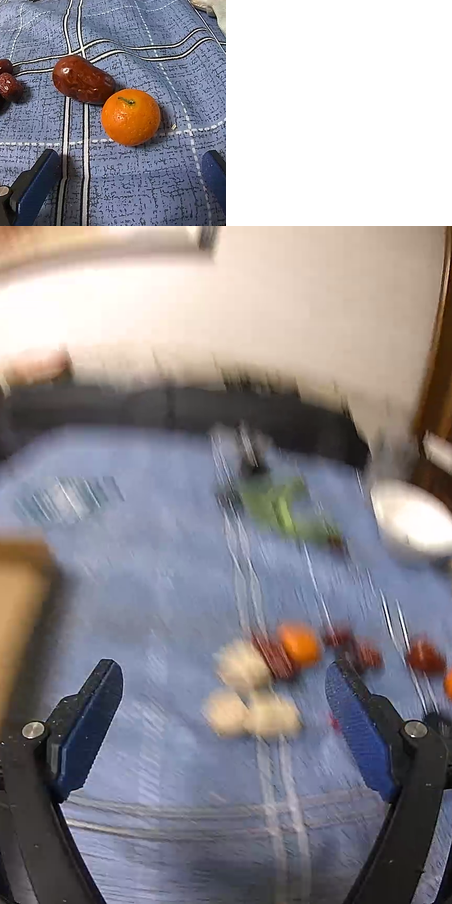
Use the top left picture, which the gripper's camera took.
[request] Could you figure out which of the blue checked cloth seen at (163, 58) and the big red date seen at (82, 79) is farther away?
A: the blue checked cloth B: the big red date
[reply] A
[request] Set the gripper width for the large orange seen at (130, 117): how wide is it?
A: 68 mm B: 18 mm C: 35 mm D: 133 mm
[reply] C
[request] Tell me the distance from the viewpoint to the large orange seen at (130, 117).
A: 42 mm B: 66 mm C: 160 mm D: 102 mm
[reply] D
